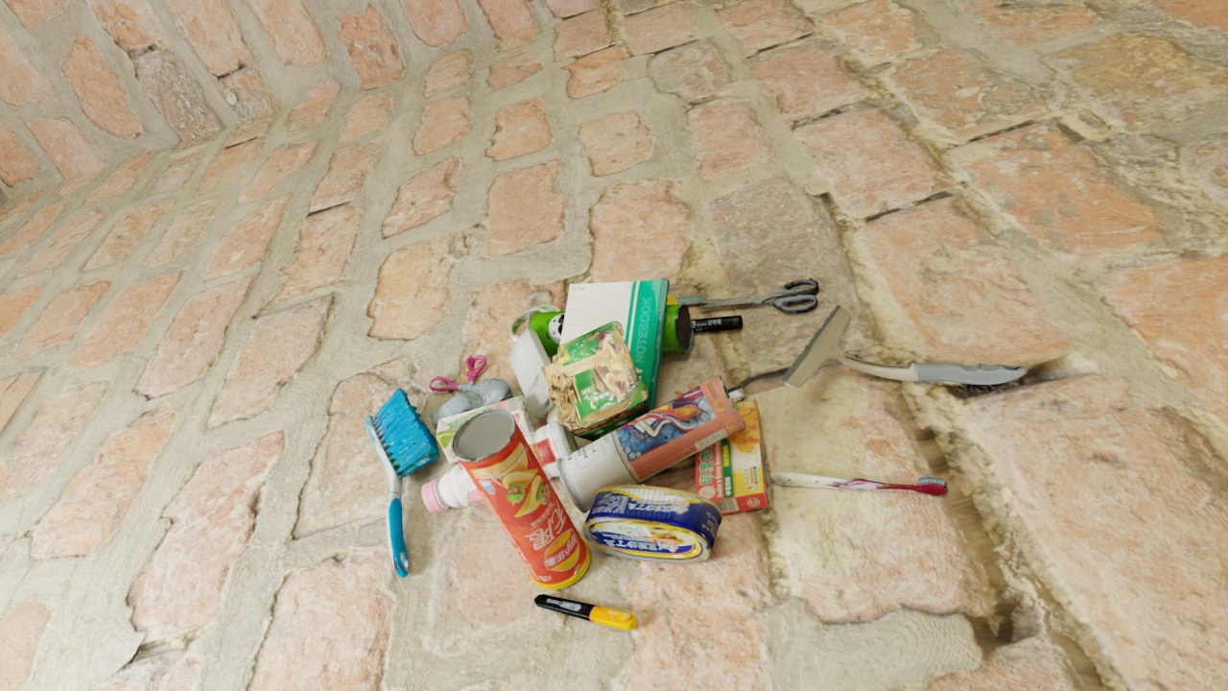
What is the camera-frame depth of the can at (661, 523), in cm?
94.2
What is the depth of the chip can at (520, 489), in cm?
92.1
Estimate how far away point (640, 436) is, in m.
0.979
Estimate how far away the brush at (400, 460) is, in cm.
115.3
